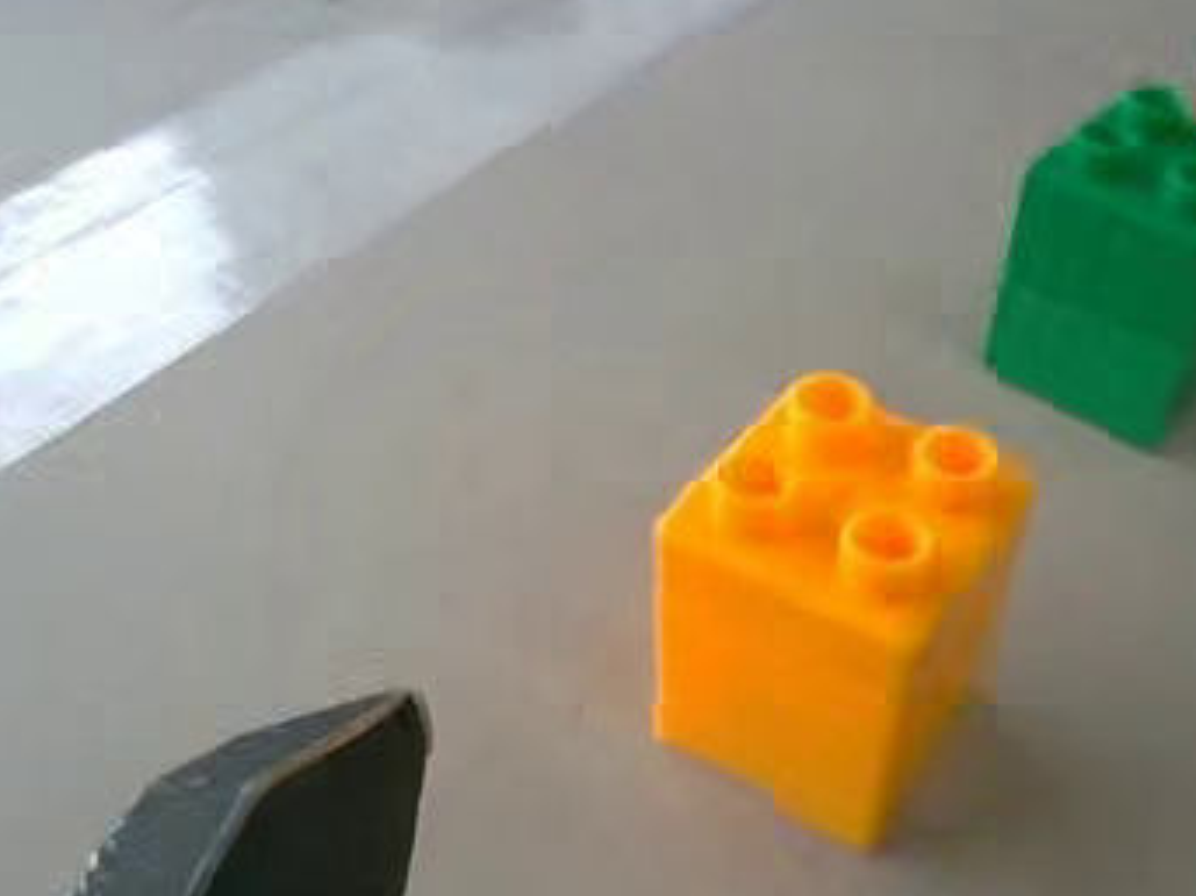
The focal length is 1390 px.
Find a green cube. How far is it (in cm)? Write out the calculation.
Location: (1148, 221)
Endpoints: (1075, 413), (1190, 110)
Size in the image = √((1190 − 1075)² + (413 − 110)²) = 324 px
Real size ≈ 4.6 cm
Depth = focal length × real size ÷ size in the image = 1390 × 4.6 ÷ 324 = 19.7 cm
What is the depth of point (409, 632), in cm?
17.6
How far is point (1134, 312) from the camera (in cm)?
19.9
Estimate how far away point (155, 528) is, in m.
0.186
